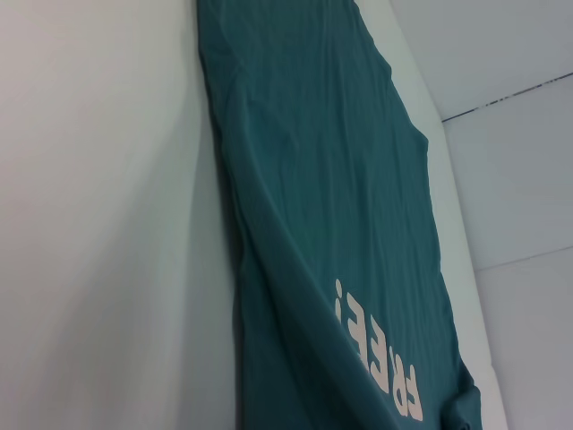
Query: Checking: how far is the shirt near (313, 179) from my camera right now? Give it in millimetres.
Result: 392 mm
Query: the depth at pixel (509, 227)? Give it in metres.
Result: 1.054 m
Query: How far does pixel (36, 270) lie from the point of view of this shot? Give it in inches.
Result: 6.4 in
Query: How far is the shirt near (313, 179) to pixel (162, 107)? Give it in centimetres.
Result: 16.3 cm
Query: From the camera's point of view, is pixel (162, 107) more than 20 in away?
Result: no
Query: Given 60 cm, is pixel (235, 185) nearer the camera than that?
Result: yes
